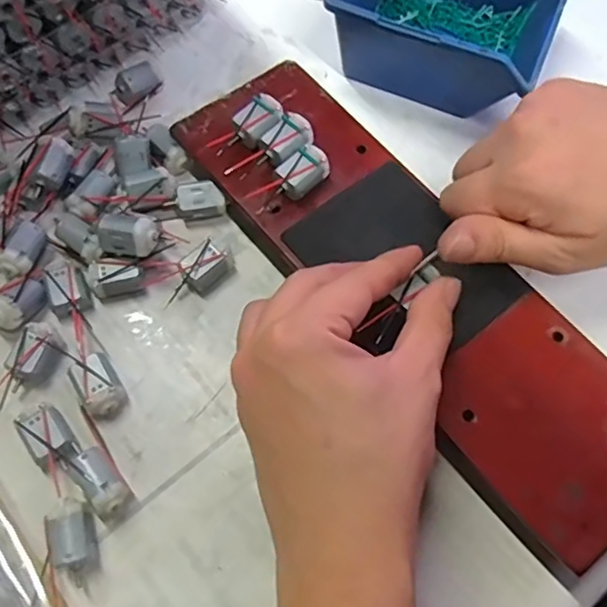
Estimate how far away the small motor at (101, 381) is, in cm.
29.3
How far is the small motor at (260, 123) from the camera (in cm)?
32.6
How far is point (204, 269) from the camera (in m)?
0.312
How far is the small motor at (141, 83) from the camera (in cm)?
36.1
